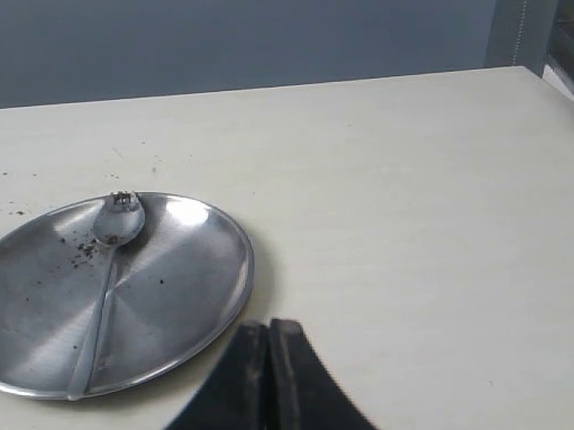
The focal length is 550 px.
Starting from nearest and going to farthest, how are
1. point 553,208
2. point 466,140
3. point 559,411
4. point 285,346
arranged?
point 285,346 → point 559,411 → point 553,208 → point 466,140

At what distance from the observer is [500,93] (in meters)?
0.631

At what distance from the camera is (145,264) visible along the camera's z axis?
1.343 feet

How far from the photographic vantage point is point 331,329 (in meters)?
0.355

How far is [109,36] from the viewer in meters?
0.921

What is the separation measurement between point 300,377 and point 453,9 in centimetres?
98.4

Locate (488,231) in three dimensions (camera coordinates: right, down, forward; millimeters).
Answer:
(154, 13, 431)

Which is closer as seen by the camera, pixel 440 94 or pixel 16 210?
pixel 16 210

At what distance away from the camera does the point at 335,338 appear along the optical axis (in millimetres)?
349

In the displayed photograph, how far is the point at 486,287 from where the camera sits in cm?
38.1

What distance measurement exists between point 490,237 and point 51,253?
33.4cm

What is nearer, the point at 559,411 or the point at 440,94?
the point at 559,411

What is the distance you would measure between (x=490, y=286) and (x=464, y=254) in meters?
0.035

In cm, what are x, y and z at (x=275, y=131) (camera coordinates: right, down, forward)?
(-1.2, -8.7, 58.0)

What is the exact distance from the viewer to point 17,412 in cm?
31.3

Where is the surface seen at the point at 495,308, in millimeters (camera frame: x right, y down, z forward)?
(135, 60, 366)

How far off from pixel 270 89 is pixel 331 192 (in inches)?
9.43

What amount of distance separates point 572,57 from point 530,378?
408mm

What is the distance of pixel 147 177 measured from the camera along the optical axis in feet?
1.689

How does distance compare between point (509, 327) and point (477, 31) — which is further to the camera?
point (477, 31)

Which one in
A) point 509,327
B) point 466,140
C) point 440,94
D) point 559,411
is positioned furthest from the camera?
point 440,94

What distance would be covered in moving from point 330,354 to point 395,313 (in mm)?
55

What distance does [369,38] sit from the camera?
970mm
